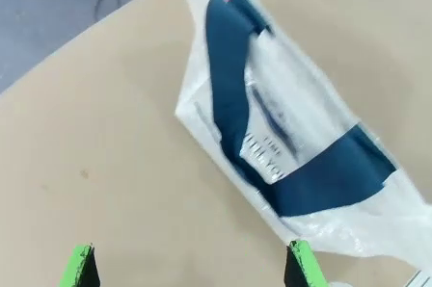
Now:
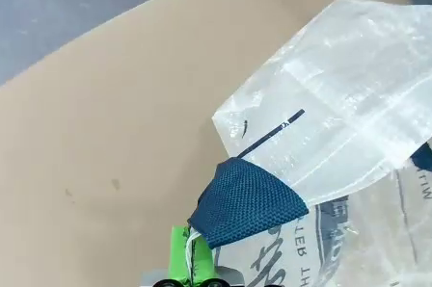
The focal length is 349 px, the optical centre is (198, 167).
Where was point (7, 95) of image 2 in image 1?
out of view
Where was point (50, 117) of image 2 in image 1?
[25, 127]
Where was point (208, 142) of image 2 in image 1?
[156, 126]
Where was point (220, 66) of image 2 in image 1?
[159, 65]
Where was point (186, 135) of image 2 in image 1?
[137, 124]
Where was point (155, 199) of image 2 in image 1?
[118, 180]
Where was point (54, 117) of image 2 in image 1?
[28, 127]
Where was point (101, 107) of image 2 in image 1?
[66, 113]
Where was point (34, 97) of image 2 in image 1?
[10, 114]
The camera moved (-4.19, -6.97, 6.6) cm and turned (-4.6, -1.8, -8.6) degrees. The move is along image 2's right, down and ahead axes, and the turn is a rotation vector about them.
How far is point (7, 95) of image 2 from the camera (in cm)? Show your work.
Same point in image 1: out of view, so can't triangulate
Estimated depth ≈ 40.4 cm
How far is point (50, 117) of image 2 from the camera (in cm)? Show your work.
Same point in image 1: (25, 127)
Lens distortion: too large to triangulate
Estimated depth ≈ 40.0 cm
